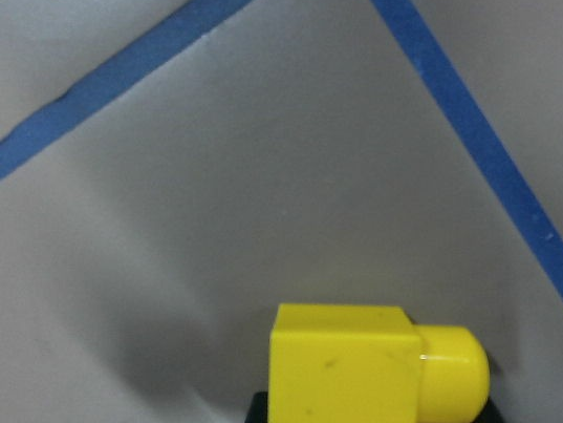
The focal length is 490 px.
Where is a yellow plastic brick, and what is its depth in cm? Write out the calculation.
Position in the image: (342, 397)
Opposite edges: (269, 396), (487, 400)
Size in the image = √((487 − 269)² + (400 − 396)²) = 218 px
Real size ≈ 5.6 cm
Depth = focal length × real size / size in the image = 490 × 5.6 / 218 = 12.6 cm
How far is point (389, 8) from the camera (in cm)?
14.4
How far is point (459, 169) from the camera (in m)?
0.150
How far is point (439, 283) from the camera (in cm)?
15.3
